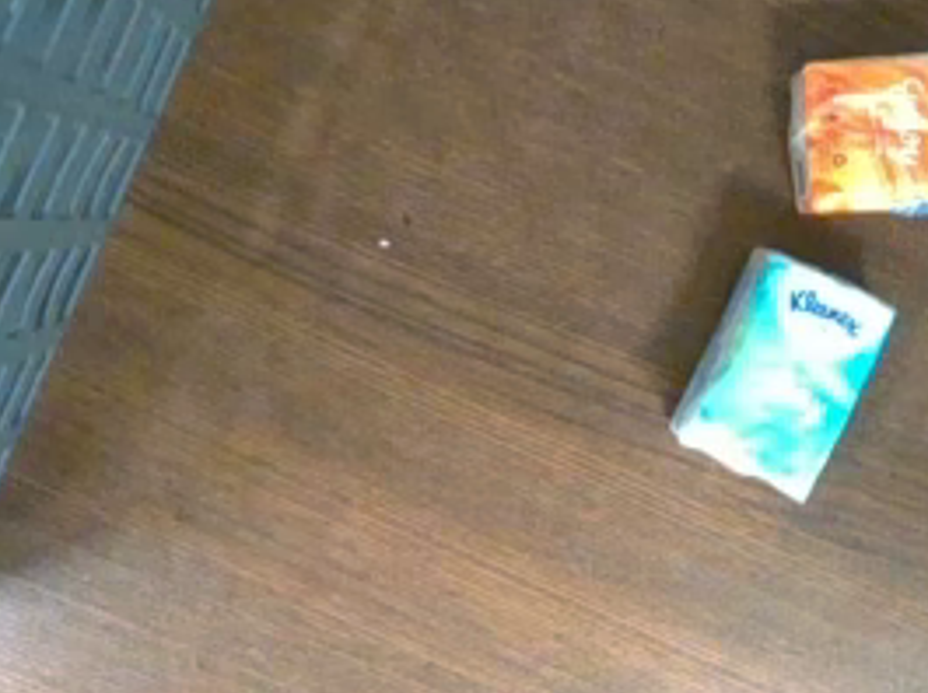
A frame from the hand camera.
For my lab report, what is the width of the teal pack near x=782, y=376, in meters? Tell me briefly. In reality, the teal pack near x=782, y=376 is 0.053 meters wide.
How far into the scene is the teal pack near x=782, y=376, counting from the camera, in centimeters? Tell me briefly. The depth of the teal pack near x=782, y=376 is 39.3 centimeters.
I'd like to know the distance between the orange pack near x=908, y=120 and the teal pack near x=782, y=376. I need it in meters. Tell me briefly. distance from the orange pack near x=908, y=120 to the teal pack near x=782, y=376 is roughly 0.099 meters
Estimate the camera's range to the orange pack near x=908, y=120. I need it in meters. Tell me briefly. Looking through the camera, the orange pack near x=908, y=120 is about 0.395 meters away.
